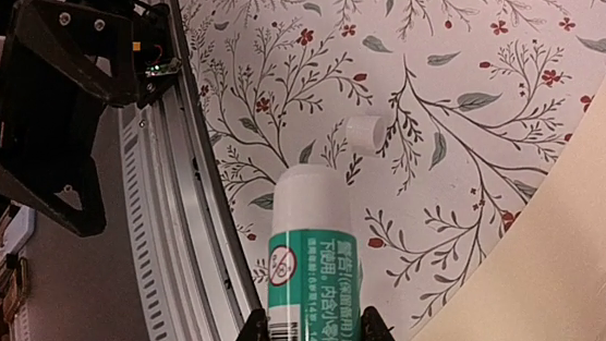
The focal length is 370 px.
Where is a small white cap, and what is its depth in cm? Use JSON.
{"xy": [312, 197], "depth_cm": 9.3}
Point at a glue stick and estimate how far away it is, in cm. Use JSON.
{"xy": [314, 312], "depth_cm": 7.5}
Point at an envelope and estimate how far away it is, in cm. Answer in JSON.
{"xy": [554, 317], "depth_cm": 16.2}
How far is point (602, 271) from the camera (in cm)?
15.8
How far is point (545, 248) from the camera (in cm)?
18.1
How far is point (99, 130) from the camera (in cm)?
49.5
